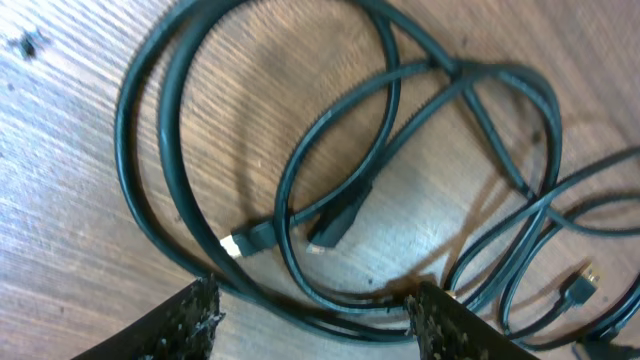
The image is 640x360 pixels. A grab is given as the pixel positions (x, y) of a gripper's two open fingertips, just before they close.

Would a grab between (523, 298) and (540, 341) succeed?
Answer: Yes

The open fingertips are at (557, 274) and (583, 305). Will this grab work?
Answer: Yes

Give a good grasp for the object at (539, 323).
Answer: [[538, 289], [558, 331]]

